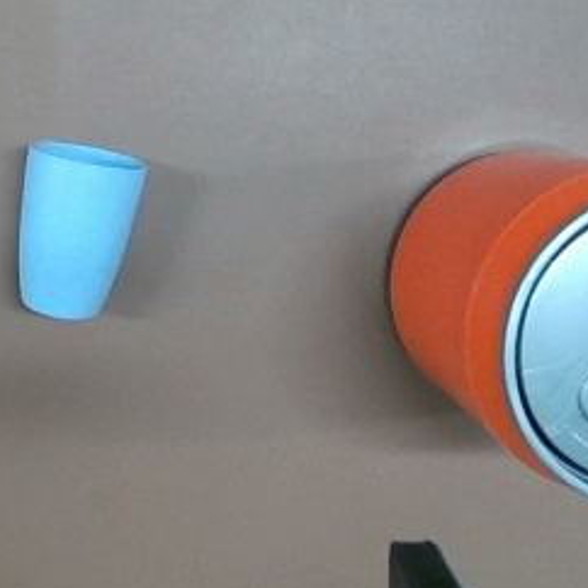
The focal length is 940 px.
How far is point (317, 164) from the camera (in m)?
0.654
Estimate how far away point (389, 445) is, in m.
0.678
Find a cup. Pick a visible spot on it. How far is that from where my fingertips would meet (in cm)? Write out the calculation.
Where the fingertips would meet: pixel (114, 560), depth: about 16.4 cm
Cup: pixel (81, 188), depth: about 58.9 cm
Ahead = object depth - fingertip depth = 58.9 - 16.4 = 42.5 cm
Right of the fingertips: about -4.8 cm
Down from the fingertips: about -7.8 cm
Straight-line distance = sqrt(ahead^2 + right^2 + down^2) = sqrt(42.5^2 + (-4.8)^2 + (-7.8)^2) = 43.5 cm
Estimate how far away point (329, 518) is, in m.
0.684
